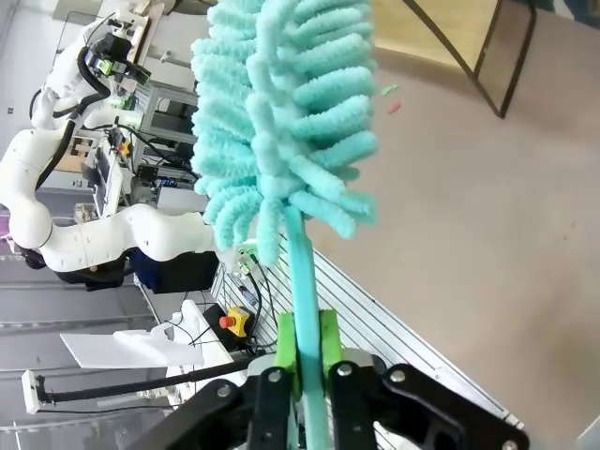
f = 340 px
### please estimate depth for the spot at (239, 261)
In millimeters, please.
It's 1049 mm away.

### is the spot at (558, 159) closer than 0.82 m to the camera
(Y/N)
Y

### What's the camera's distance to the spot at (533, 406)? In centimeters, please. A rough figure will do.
About 34 cm.

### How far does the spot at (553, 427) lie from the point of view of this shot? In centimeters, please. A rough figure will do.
Somewhere near 31 cm.

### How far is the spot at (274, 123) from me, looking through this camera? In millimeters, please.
It's about 105 mm away.

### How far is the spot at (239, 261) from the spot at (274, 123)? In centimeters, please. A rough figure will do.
Somewhere around 96 cm.

